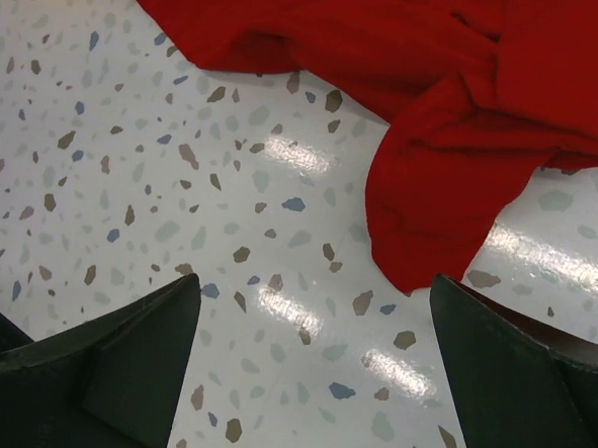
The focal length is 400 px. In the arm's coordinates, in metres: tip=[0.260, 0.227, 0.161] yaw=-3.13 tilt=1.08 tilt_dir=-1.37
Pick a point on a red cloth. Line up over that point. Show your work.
Red cloth: at (497, 84)
Going straight down, the gripper lands at: (384, 295)
Offset right in the picture ≈ 0.076 m
Offset up in the picture ≈ 0.105 m
Picture right, in the arm's axes = (cos(yaw), sin(yaw)) = (cos(-3.13), sin(-3.13)) = (-1.000, -0.012)
Picture up, in the arm's axes = (-sin(yaw), cos(yaw)) = (0.012, -1.000)
Move = offset right * picture right + offset up * picture up = 0.076 * (-1.000, -0.012) + 0.105 * (0.012, -1.000) = (-0.075, -0.106) m
Goal = tip + move = (0.260, 0.227) + (-0.075, -0.106) = (0.185, 0.121) m
Distance to move = sqrt((-0.075)^2 + (-0.106)^2) = 0.130 m
Lined up before the move (within 0.02 m)? 0.130 >= 0.02, so no
